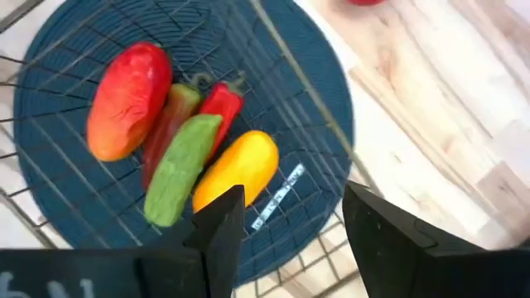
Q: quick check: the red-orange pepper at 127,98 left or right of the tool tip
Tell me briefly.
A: From the hand's current position, the red-orange pepper at 127,98 is to the left.
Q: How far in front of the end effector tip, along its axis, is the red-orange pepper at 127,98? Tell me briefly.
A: The axial distance from the jaws to the red-orange pepper at 127,98 is 13.3 cm.
